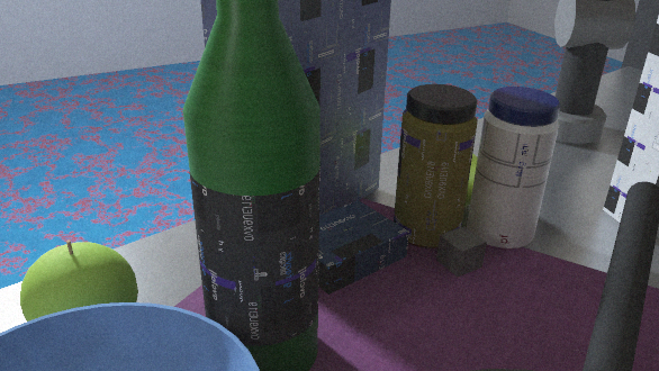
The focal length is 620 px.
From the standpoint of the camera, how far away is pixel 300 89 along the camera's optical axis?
13.47 inches

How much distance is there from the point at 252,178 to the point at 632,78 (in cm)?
91.5

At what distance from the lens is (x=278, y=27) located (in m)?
0.33

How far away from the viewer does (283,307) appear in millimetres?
388

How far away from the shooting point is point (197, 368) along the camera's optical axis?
394mm

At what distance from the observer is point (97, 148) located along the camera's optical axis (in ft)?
8.92

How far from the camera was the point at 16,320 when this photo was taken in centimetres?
47.9

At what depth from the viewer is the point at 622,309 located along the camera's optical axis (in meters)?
0.30

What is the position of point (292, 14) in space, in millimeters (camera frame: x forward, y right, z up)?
(478, -26, 128)

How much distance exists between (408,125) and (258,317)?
0.722 ft

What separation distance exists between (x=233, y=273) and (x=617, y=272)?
0.719ft

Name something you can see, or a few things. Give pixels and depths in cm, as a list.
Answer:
- jar (434, 161): 52.0 cm
- box (357, 245): 52.1 cm

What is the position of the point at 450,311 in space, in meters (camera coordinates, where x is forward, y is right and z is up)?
(0.489, 0.097, -0.102)

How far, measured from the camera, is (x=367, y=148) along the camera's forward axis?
2.047ft
